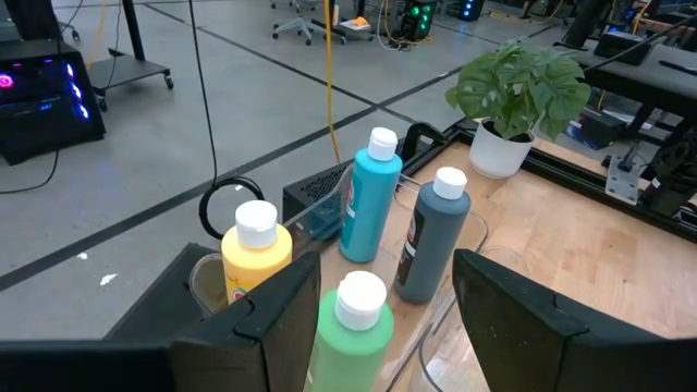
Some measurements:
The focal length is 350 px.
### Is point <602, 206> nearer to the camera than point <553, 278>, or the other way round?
point <553, 278>

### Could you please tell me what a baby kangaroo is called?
A joey.

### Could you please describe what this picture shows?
Four colourful bottles with white caps stand near a potted plant and a wooden tabletop, in a room with a grey floor, cables and equipment.

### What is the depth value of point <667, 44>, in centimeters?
~104.0 centimetres

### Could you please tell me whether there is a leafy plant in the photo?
Yes, there is a leafy green plant in a white pot.

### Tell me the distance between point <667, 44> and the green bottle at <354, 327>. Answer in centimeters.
~136.7 centimetres

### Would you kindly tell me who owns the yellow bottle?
I can't tell from the photo.

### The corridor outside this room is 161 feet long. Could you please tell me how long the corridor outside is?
161 feet.

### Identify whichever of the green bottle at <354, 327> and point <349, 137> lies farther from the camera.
point <349, 137>

